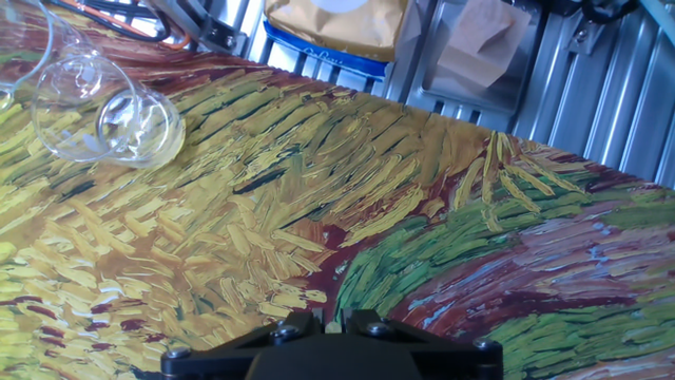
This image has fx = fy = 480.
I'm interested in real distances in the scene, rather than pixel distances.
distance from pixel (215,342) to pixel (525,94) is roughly 421 mm
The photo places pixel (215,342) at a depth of 506 mm.
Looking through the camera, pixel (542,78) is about 508 mm away.
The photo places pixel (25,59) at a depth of 527 mm.
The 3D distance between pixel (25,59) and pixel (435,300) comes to 516 mm.
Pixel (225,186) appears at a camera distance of 514 mm.
